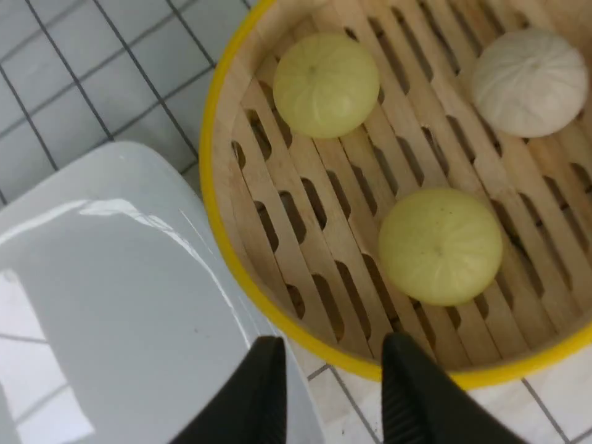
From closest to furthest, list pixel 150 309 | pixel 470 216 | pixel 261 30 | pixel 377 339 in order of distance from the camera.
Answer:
1. pixel 470 216
2. pixel 377 339
3. pixel 261 30
4. pixel 150 309

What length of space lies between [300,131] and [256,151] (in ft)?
0.093

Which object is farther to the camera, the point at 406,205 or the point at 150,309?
the point at 150,309

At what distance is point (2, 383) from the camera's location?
345 mm

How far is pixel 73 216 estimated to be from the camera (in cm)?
36.0

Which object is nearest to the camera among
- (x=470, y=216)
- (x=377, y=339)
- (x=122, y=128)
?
(x=470, y=216)

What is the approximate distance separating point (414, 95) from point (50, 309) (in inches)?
10.03

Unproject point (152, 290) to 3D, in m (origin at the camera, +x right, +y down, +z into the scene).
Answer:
(-0.087, 0.042, 0.340)

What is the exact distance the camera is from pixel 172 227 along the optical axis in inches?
13.54

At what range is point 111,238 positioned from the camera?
0.353 m

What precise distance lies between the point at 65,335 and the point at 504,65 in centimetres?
29.2

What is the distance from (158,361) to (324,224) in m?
0.126

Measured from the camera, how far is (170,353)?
0.329 meters

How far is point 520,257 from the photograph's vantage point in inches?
11.40

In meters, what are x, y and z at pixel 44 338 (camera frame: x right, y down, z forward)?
(-0.154, 0.072, 0.347)

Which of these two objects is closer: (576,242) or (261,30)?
(576,242)

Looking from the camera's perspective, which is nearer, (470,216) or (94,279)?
(470,216)

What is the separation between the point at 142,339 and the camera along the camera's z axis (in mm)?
334

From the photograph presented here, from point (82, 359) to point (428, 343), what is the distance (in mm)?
205

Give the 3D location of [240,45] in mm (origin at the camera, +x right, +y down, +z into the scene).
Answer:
(-30, -95, 305)

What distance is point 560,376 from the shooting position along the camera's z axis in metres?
0.291

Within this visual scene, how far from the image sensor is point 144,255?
0.346 m

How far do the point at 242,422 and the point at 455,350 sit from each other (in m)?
0.216
